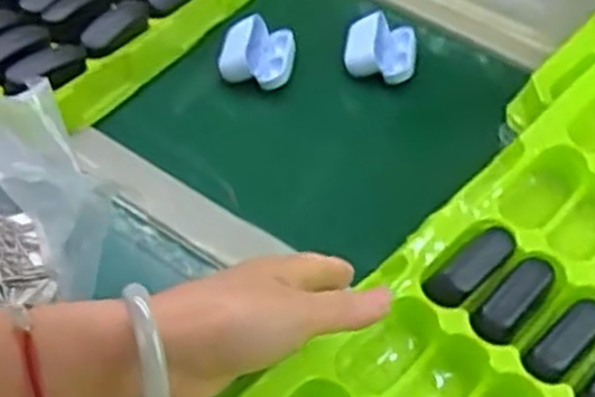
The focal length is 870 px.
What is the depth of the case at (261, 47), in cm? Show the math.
Edges: (260, 15), (260, 90)
Actual span ≈ 5.8 cm
Apparent span = 90 - 15 = 75 px
Depth = focal length * actual span / apparent span = 870 * 5.8 / 75 = 67.3 cm
